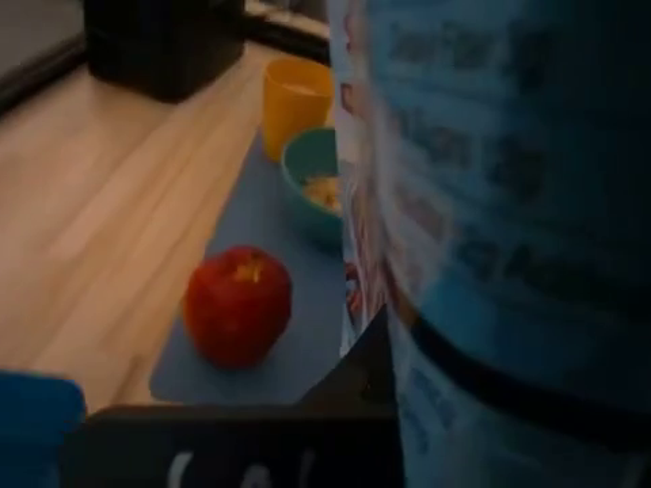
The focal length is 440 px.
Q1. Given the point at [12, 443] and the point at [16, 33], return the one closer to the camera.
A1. The point at [12, 443] is the nearer one.

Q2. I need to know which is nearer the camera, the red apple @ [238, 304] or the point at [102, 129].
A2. It's the red apple @ [238, 304].

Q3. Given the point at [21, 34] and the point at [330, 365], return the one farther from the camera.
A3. Probably the point at [21, 34].

